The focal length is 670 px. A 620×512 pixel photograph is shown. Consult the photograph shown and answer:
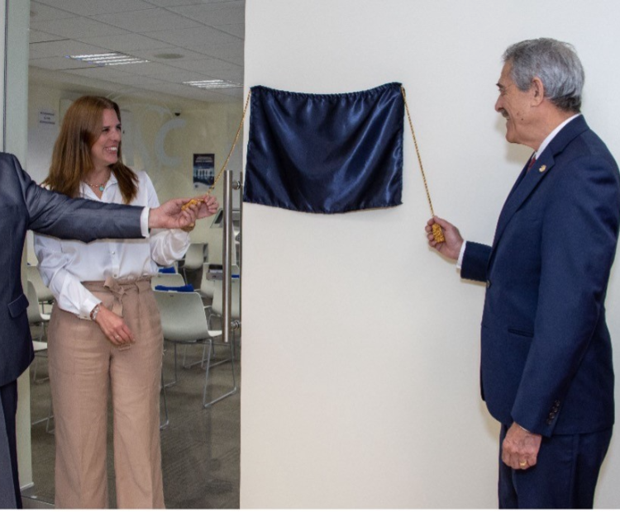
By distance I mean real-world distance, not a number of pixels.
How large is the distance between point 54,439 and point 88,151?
1533 mm

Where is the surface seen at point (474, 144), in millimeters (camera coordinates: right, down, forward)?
(587, -399, 2375)

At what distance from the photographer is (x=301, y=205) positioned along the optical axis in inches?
104

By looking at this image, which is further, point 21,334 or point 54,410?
point 54,410

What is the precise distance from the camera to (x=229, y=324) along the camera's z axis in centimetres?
265

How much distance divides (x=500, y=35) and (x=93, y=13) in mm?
1869

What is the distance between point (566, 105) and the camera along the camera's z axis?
1765mm

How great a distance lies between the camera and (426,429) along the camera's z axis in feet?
8.29

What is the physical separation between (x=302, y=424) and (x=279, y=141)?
3.77 feet

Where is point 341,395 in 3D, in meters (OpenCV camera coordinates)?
(0.12, 0.56, 2.66)

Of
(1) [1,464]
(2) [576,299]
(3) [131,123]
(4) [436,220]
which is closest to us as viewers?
(2) [576,299]

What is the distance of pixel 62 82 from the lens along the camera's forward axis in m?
3.03

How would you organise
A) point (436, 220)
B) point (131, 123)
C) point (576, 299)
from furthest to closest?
point (131, 123) → point (436, 220) → point (576, 299)

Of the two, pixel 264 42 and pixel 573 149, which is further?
pixel 264 42

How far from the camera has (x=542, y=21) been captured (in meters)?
2.24

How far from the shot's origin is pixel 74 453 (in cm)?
251

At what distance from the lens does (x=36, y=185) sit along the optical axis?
7.18ft

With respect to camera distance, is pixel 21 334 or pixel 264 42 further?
pixel 264 42

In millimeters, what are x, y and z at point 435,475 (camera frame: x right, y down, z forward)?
(473, 830, 2521)

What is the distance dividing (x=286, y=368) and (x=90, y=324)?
2.61 feet

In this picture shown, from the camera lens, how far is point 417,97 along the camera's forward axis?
96.7 inches

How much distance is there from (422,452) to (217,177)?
1390 mm

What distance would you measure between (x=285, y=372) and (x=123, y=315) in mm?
696
